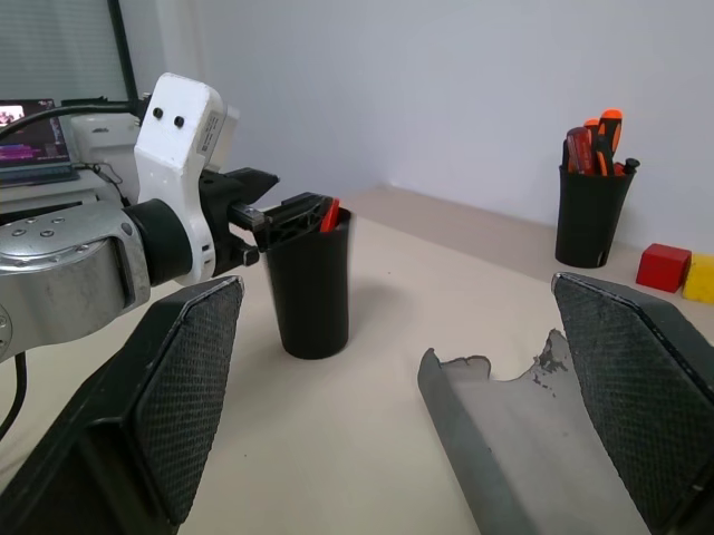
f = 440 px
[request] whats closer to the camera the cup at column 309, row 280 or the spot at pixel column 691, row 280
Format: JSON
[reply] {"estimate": "cup at column 309, row 280"}
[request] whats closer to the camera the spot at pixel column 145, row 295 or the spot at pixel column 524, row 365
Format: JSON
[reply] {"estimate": "spot at pixel column 145, row 295"}
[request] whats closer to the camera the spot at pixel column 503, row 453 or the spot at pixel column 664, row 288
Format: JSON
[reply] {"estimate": "spot at pixel column 503, row 453"}
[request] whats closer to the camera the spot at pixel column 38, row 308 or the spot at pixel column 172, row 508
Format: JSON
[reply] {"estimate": "spot at pixel column 172, row 508"}
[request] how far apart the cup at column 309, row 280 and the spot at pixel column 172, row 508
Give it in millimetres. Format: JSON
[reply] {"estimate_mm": 254}
